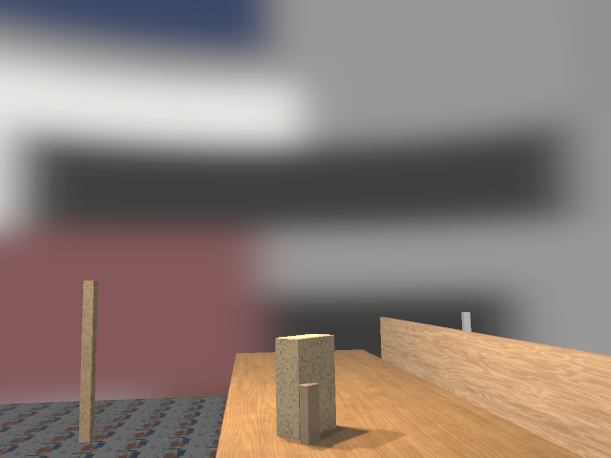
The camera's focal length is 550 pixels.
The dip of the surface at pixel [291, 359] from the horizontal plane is 90 degrees.
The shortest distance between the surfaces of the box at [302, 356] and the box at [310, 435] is 0.017 metres.
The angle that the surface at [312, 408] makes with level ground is 90 degrees.
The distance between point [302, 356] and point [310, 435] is 0.141 metres.
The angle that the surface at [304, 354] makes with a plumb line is 0 degrees.
